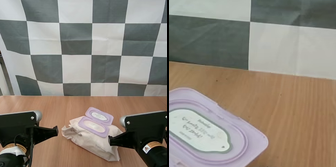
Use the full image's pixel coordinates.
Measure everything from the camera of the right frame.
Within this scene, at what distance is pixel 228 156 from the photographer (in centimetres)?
20.6

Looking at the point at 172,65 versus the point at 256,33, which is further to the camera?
the point at 172,65

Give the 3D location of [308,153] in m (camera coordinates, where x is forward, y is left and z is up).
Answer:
(0.286, -0.061, -0.078)

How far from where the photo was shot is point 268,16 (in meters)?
0.426

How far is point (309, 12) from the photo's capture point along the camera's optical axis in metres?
0.407

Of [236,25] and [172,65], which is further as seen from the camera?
[172,65]

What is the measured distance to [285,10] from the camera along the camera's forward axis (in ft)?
1.367

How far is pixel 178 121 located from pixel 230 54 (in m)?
0.236

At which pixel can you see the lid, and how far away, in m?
(197,134), 0.225 m

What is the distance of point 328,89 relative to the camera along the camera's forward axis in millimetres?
399

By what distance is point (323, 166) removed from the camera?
0.885 feet

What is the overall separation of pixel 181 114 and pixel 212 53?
234mm

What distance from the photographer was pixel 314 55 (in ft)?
1.388

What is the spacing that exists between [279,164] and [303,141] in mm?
46

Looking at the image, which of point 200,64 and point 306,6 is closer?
point 306,6

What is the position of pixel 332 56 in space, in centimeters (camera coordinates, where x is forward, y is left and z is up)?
(41.6, -12.8, 4.3)

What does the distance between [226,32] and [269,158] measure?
0.782 ft

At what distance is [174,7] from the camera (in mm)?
457
